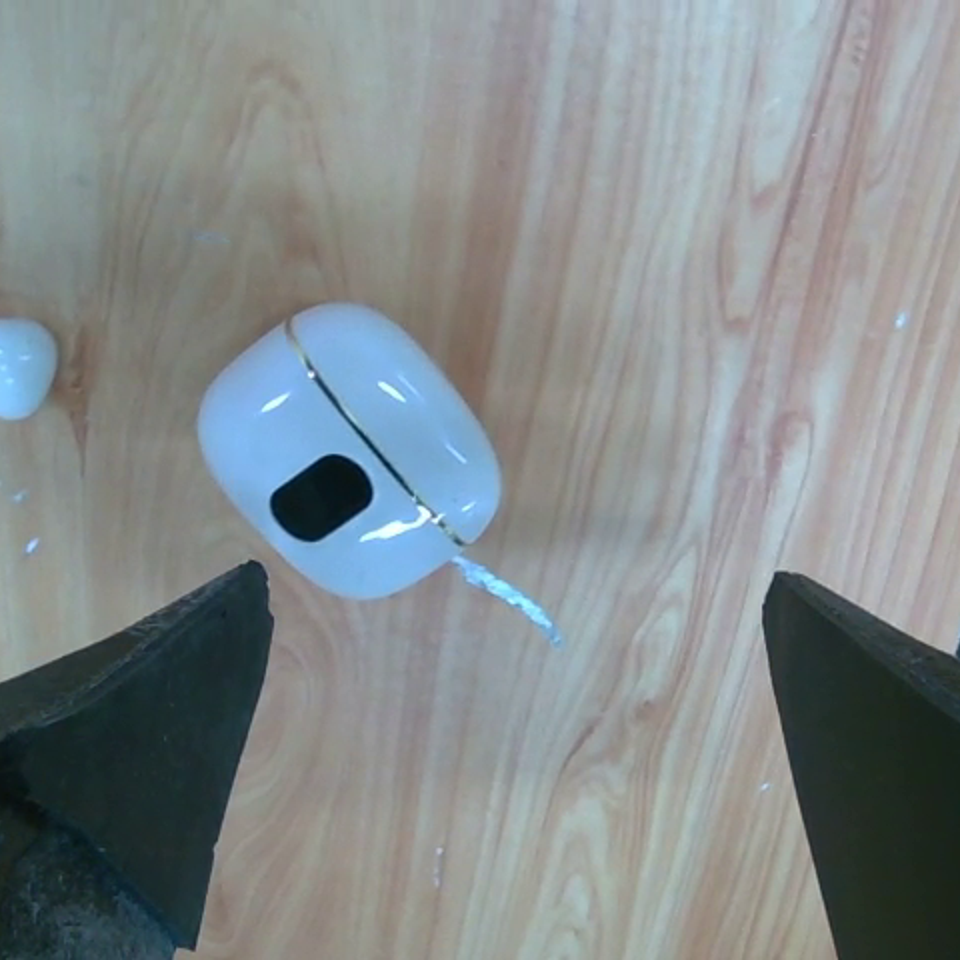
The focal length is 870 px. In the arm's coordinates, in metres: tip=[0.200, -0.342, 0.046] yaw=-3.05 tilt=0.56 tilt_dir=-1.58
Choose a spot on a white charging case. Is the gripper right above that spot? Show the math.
White charging case: at (349, 449)
Spot straight below the gripper: (506, 513)
Gap right in the image ≈ -0.028 m
Gap up in the image ≈ 0.022 m
Image right, in the arm's axes = (cos(yaw), sin(yaw)) = (cos(-3.05), sin(-3.05)) = (-0.996, -0.091)
Image up, in the arm's axes = (-sin(yaw), cos(yaw)) = (0.091, -0.996)
Move = gap right × image right + gap up × image up = -0.028 × (-0.996, -0.091) + 0.022 × (0.091, -0.996) = (0.030, -0.019) m
Target = tip + move = (0.200, -0.342) + (0.030, -0.019) = (0.230, -0.361) m
Distance to move = √(0.030² + (-0.019)²) = 0.036 m
Lined up (within 0.02 m)? 0.036 ≥ 0.02, so no
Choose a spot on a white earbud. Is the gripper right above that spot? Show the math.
White earbud: at (7, 349)
Spot straight below the gripper: (506, 513)
Gap right in the image ≈ -0.088 m
Gap up in the image ≈ 0.037 m
Image right, in the arm's axes = (cos(yaw), sin(yaw)) = (cos(-3.05), sin(-3.05)) = (-0.996, -0.091)
Image up, in the arm's axes = (-sin(yaw), cos(yaw)) = (0.091, -0.996)
Move = gap right × image right + gap up × image up = -0.088 × (-0.996, -0.091) + 0.037 × (0.091, -0.996) = (0.091, -0.029) m
Target = tip + move = (0.200, -0.342) + (0.091, -0.029) = (0.291, -0.371) m
Distance to move = √(0.091² + (-0.029)²) = 0.096 m
Lined up (within 0.02 m)? 0.096 ≥ 0.02, so no
